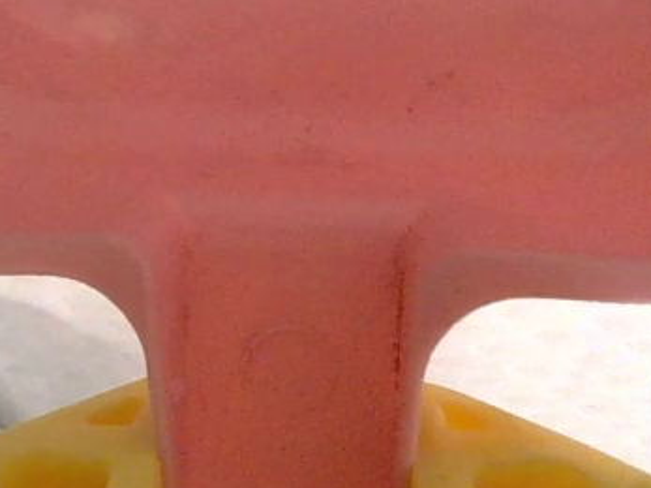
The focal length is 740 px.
What's the z-distance of the point at (346,353) from the camera? Report lengths in inches. Use a full sentence.
=> By my estimate, the point at (346,353) is 2.7 inches from the camera.
What's the z-distance of the point at (10,188) from the camera? Report lengths in inches. Use a full sentence.
=> By my estimate, the point at (10,188) is 3.0 inches from the camera.
What's the z-distance of the point at (179,66) from the camera? Report lengths in inches. Use a full sentence.
=> By my estimate, the point at (179,66) is 3.6 inches from the camera.
What's the z-distance of the point at (366,104) from the camera? Report lengths in inches. Use a full sentence.
=> By my estimate, the point at (366,104) is 3.6 inches from the camera.
What's the z-distance of the point at (430,149) from the camera? Report lengths in inches. Use a full sentence.
=> By my estimate, the point at (430,149) is 3.5 inches from the camera.
What's the z-distance of the point at (117,70) from the camera? Report lengths in inches. Use a full sentence.
=> By my estimate, the point at (117,70) is 3.6 inches from the camera.
What is the distance between the camera and the point at (376,342)? Report lengths in inches. Use a full sentence.
=> The estimated depth of the point at (376,342) from the camera is 2.7 inches.
How far are the point at (10,188) and the point at (376,342) from each other? Report lengths in inches. Use a full sentence.
=> The 3D distance between the point at (10,188) and the point at (376,342) comes to 1.6 inches.
